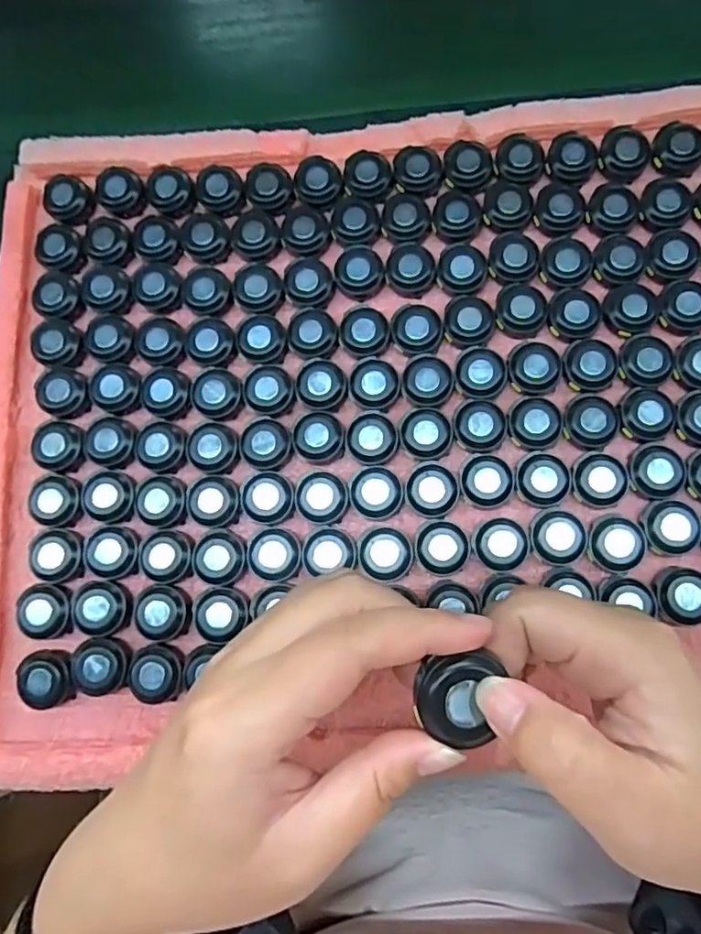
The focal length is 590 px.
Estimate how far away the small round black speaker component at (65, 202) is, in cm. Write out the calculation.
Edge pixels: (42, 199), (94, 199)
Physical size ≈ 3.2 cm
Apparent size = 94 − 42 = 52 px
Depth = focal length × physical size / apparent size = 590 × 3.2 / 52 = 36.3 cm
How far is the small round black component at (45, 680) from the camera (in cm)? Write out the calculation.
Edge pixels: (45, 650), (45, 710)
Physical size ≈ 3.2 cm
Apparent size = 710 − 650 = 60 px
Depth = focal length × physical size / apparent size = 590 × 3.2 / 60 = 31.5 cm
